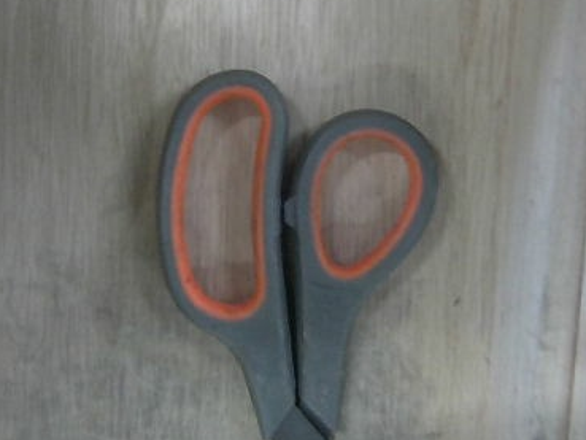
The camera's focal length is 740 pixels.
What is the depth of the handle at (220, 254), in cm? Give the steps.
Real size: about 3.2 cm
Edge pixels: (163, 256), (279, 253)
Size in pixels = sqrt((279 - 163)^2 + (256 - 253)^2) = 116 px
Distance = focal length * real size / size in pixels = 740 * 3.2 / 116 = 20.4 cm
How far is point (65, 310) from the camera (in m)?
0.21
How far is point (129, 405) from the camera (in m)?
0.21
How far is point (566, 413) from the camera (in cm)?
18.2
